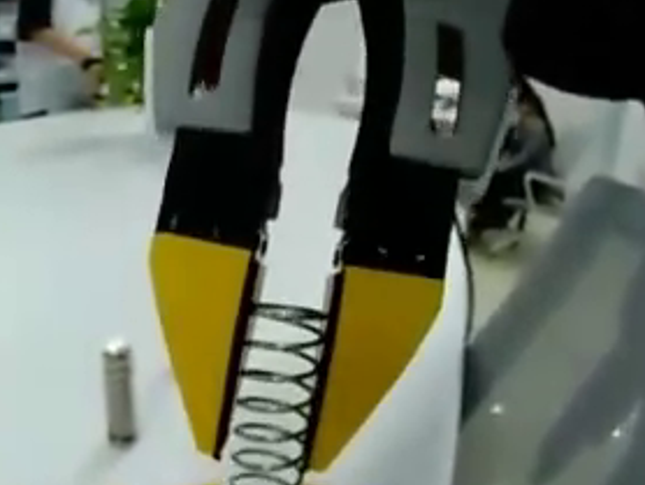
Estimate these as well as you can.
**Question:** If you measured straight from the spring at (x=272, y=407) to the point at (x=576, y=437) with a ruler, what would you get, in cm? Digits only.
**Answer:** 18.9

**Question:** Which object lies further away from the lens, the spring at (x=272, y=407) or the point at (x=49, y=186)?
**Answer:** point at (x=49, y=186)

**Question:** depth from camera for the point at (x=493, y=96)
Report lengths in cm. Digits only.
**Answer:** 10.2

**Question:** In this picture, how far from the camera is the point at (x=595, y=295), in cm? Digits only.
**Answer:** 26.3

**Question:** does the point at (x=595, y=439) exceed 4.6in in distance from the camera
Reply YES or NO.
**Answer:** YES

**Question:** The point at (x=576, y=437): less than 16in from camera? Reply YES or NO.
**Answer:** YES

